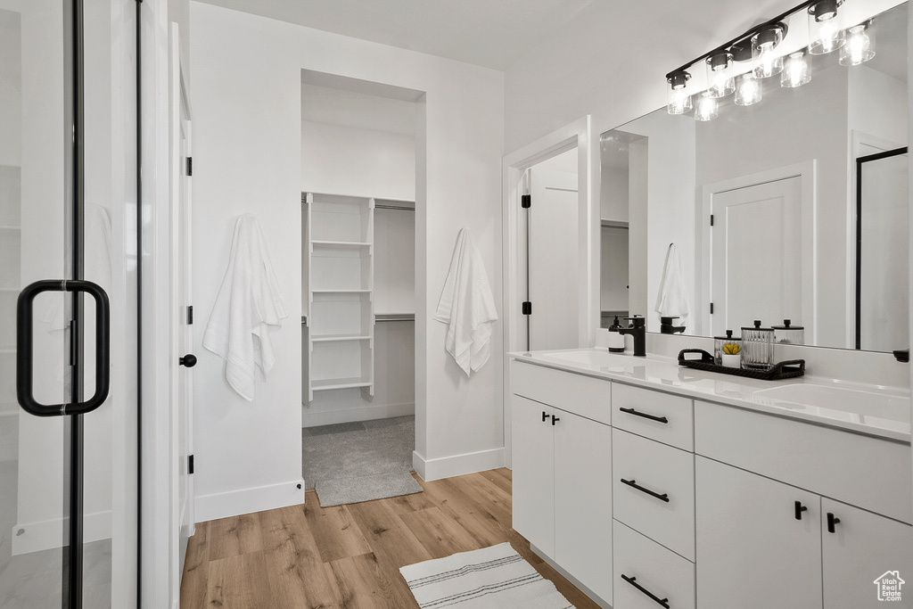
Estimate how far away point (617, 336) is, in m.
2.30
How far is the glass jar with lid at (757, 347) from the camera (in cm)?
160.3
